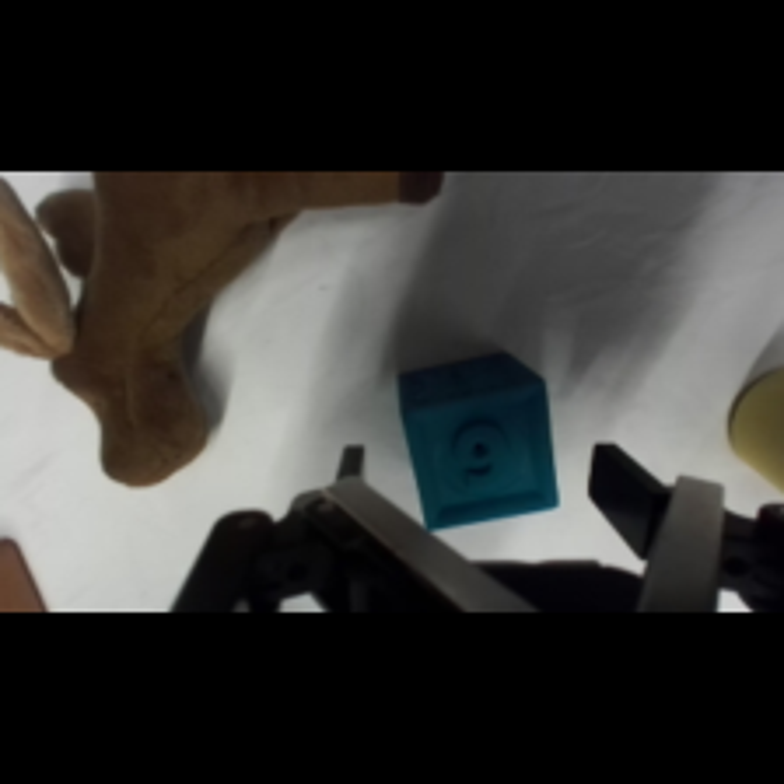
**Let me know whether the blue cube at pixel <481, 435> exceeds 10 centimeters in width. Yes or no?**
no

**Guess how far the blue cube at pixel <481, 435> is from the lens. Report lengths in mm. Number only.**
168

